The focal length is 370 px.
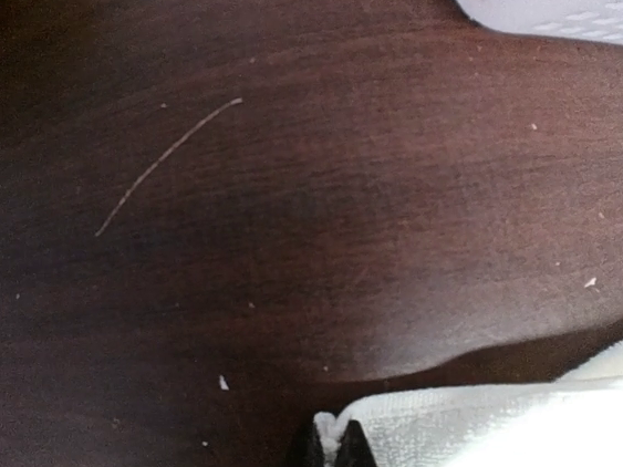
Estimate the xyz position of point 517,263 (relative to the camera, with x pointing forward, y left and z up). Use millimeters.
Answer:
(99, -61, -9)

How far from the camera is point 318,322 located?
0.096 m

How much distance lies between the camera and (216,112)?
0.310 feet

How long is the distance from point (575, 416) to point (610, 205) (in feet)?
0.244

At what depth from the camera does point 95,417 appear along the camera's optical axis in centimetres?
9.3

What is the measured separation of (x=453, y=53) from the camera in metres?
0.098

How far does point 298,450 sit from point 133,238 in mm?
69

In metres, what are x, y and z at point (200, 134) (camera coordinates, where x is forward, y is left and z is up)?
(0.094, 0.030, 0.026)

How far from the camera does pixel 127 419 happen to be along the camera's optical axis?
0.308ft

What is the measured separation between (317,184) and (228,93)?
3.5 centimetres

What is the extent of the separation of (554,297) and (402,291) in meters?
0.053

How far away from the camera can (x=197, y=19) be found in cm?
9.4

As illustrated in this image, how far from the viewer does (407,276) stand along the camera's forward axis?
9.7 centimetres

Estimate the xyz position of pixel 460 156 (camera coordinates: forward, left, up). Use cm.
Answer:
(9.8, -4.2, 2.2)

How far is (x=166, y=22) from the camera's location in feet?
0.307

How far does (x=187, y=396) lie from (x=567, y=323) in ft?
0.396

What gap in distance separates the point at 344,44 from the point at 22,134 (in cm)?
10.3

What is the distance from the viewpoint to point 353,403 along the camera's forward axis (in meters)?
0.097
